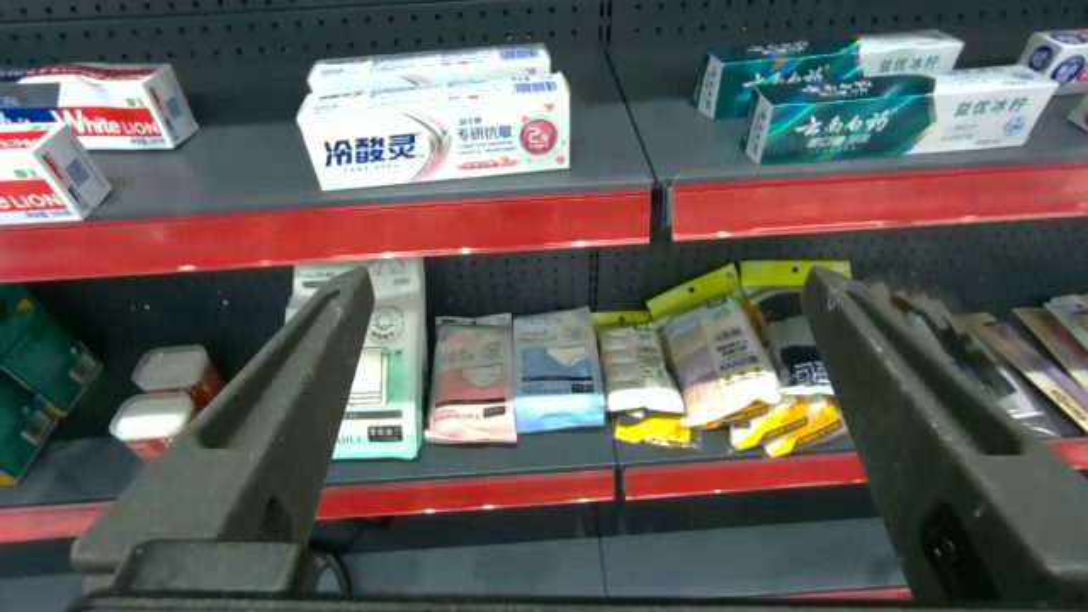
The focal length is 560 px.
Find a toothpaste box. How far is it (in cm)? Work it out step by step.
Pixel: (912, 51)
Opposite edges: (696, 86), (956, 60)
Span in the image = √((956 - 696)² + (86 - 60)²) = 261 px
Physical span ≈ 22.5 cm
Distance from the camera = focal length × physical span / span in the image = 560 × 22.5 / 261 = 48.3 cm
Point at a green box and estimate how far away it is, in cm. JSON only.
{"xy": [28, 425], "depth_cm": 73.5}
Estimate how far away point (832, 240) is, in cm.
82.6
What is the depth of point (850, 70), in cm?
47.2
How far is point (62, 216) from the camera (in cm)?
39.2
